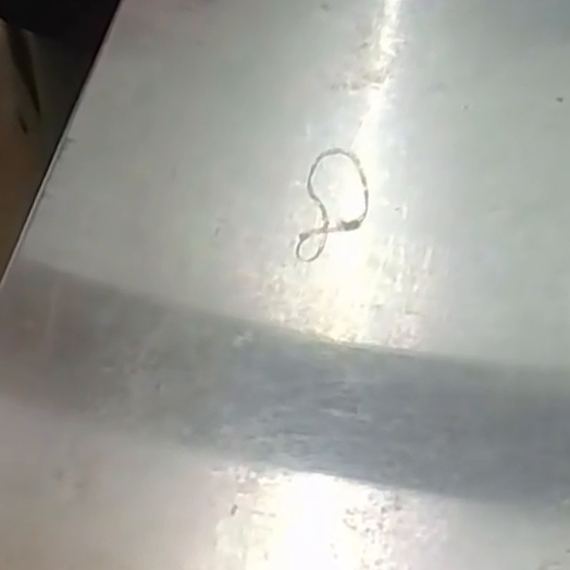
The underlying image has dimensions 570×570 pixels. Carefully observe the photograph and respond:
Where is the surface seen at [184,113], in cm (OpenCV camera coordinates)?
(-5.1, -8.7, 39.1)

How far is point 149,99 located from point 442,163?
5.96 inches

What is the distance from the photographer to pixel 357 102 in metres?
0.393

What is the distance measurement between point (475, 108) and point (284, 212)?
0.371ft

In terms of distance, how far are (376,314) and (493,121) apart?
12.4 cm

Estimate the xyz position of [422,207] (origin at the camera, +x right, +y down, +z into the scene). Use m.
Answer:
(0.064, -0.036, 0.361)

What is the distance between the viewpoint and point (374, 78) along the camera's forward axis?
0.399 m

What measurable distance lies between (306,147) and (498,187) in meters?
0.093

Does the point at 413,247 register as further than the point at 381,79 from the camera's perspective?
No

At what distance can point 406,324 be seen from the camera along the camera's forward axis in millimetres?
336

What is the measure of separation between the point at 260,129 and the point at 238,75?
41mm

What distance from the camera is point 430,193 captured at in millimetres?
365

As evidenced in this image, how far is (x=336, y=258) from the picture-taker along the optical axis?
351 millimetres

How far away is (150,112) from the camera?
0.390 m

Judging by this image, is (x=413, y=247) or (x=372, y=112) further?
(x=372, y=112)

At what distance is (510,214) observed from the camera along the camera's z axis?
36.2 cm

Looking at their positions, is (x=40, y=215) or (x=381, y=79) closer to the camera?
(x=40, y=215)

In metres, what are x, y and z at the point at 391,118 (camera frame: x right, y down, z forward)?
(0.053, -0.083, 0.386)

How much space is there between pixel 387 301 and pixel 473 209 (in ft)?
0.213

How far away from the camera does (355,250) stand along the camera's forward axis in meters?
0.352

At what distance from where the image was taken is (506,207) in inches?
14.33
